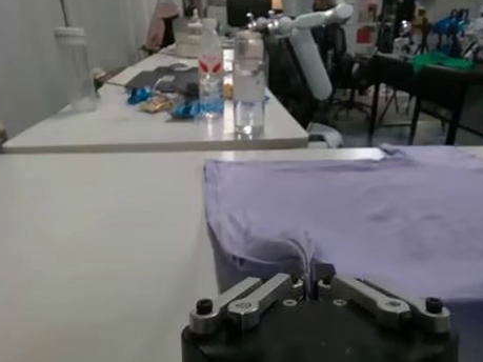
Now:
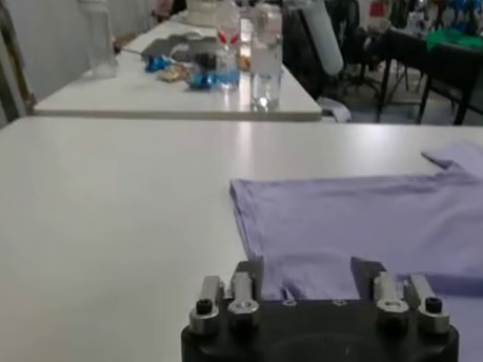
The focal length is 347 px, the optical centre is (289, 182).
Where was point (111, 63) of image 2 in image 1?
[91, 97]
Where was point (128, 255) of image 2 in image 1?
[85, 309]
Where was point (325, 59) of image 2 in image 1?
[313, 85]
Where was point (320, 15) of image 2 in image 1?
[306, 42]
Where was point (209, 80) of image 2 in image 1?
[193, 110]
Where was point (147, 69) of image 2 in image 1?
[129, 102]
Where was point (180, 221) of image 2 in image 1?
[149, 265]
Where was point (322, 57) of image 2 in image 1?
[310, 83]
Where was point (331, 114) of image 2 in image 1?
[323, 139]
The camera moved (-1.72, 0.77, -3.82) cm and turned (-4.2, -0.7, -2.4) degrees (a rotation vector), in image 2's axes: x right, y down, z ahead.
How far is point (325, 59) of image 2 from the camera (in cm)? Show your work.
In image 1: (313, 85)
Lens distortion: small
Corrected for the turn = (313, 85) rotated by (4.2, 0.7, 2.4) degrees = (323, 58)
Parallax in x = 323 - 325 = -2 px, too small to triangulate
Depth by eye ≈ 218.9 cm
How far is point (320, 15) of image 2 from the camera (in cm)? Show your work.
In image 1: (306, 42)
Lens distortion: small
Corrected for the turn = (306, 42) rotated by (4.2, 0.7, 2.4) degrees = (317, 12)
Parallax in x = 317 - 320 = -3 px, too small to triangulate
Depth by eye ≈ 201.9 cm
